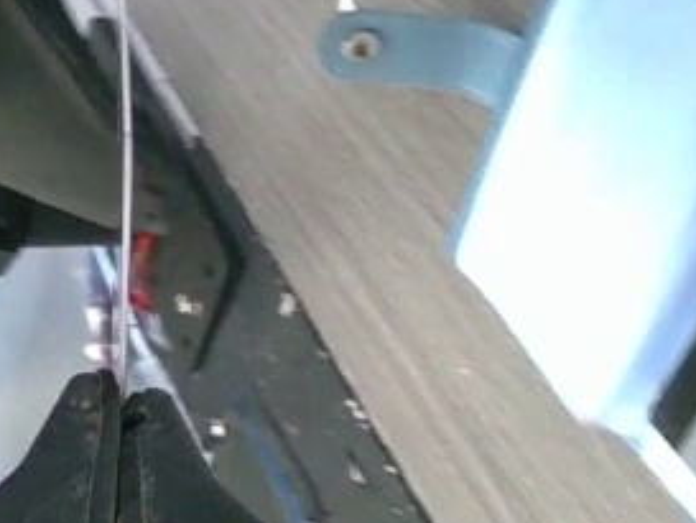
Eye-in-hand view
how far between the surface at (3, 54) and the surface at (546, 503)
Answer in centimeters. -> About 18.1 centimetres.
The surface at (144, 371) and the surface at (506, 455): distance? Answer in centimeters. -> About 25.4 centimetres.
Camera-to-surface at (506, 455) range? Answer in centimeters. -> About 31.2 centimetres.
Camera-to-surface at (472, 325) range? Answer in centimeters. -> About 32.2 centimetres.
How much further away from here is the surface at (217, 235) than the surface at (539, 123)? Answer in centimeters. -> About 16.3 centimetres.
Of the surface at (144, 371) and the surface at (546, 503), which lies nearer to the camera? -> The surface at (546, 503).
Estimate how far from the lens the surface at (3, 54) is. Answer in centimeters. -> About 20.6 centimetres.
Not the pixel distance, the real one: how far is the surface at (217, 235) from the surface at (472, 325)? Answer in centimeters. -> About 15.1 centimetres.
